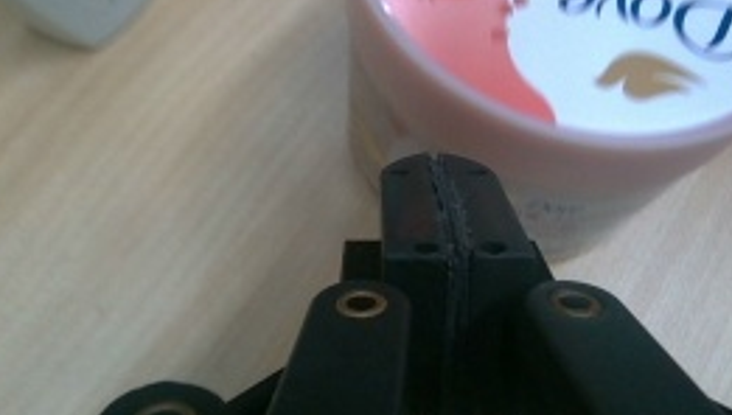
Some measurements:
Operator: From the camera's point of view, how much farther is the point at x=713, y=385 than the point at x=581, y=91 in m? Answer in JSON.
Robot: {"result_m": 0.05}
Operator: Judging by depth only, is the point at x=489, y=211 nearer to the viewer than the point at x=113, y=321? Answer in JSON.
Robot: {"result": true}
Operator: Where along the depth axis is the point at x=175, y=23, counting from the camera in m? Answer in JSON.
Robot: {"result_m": 0.19}
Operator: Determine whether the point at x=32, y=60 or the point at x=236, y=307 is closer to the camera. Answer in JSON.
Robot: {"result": "point at x=236, y=307"}
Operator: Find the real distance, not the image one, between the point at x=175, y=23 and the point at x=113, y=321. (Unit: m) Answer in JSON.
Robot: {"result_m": 0.09}
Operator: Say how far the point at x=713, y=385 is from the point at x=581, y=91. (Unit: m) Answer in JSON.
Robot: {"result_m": 0.10}
